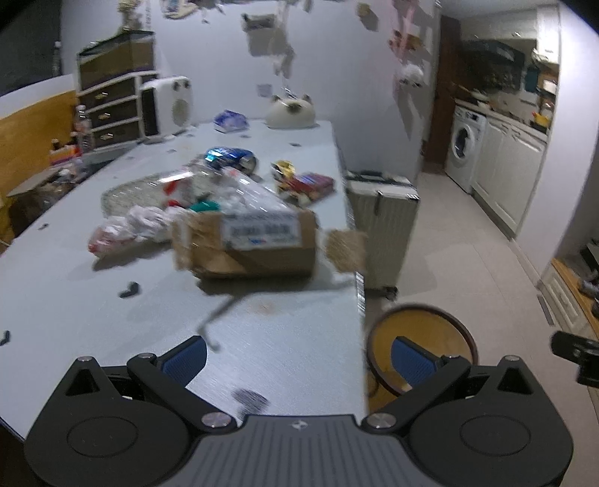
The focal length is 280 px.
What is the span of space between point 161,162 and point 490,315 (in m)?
1.556

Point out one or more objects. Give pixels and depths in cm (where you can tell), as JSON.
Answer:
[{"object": "pale table", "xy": [56, 285]}, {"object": "small yellow wrapper", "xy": [282, 168], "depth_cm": 50.0}]

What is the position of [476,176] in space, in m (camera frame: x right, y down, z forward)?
(1.673, -0.919, 2.136)

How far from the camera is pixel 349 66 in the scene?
848 mm

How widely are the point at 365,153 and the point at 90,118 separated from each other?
1184 millimetres

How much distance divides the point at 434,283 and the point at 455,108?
2.261 meters

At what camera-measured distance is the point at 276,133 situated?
80.8 cm

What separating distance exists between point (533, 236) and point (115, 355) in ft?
7.018

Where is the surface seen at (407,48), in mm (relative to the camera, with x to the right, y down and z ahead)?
(408, -852, 740)

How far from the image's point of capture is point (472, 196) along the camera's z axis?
2.284 m

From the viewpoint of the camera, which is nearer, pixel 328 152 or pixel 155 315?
pixel 155 315

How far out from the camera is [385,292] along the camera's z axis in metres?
1.291

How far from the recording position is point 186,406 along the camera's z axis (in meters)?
0.062

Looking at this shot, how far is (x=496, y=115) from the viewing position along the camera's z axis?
64.12 inches

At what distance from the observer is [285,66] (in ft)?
2.856

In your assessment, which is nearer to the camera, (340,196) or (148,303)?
(148,303)

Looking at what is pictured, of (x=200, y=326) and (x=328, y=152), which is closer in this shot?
(x=200, y=326)

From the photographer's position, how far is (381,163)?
110.5cm
